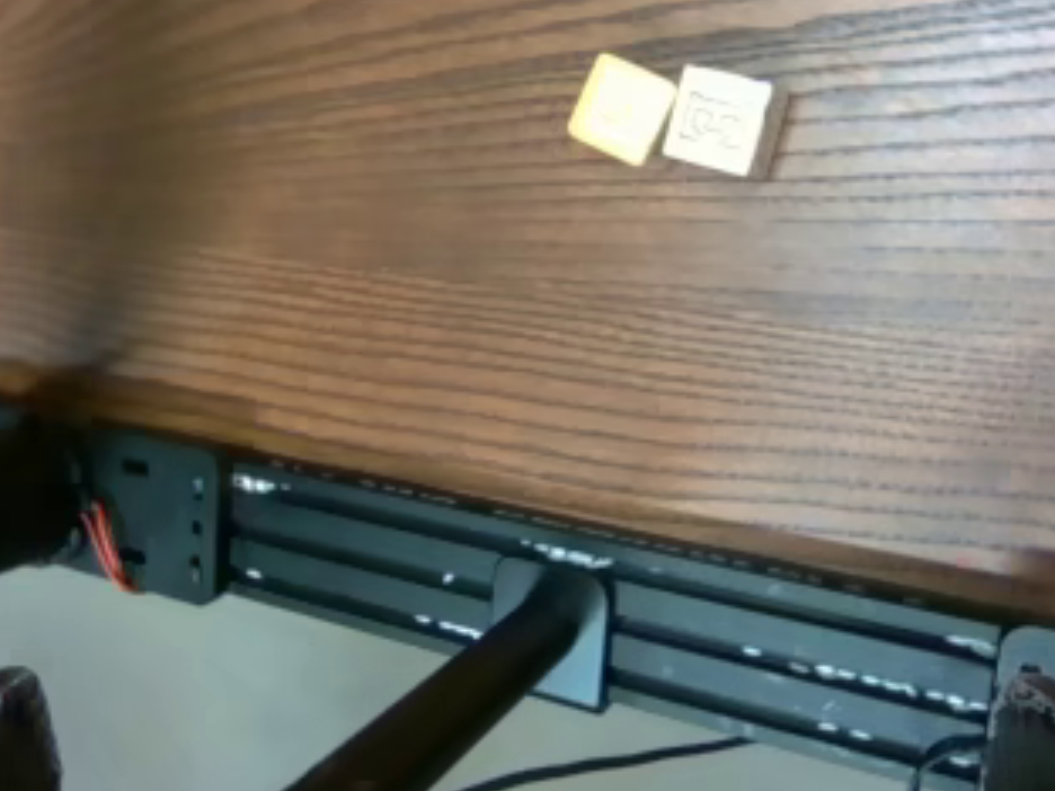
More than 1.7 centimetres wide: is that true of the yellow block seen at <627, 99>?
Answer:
Yes
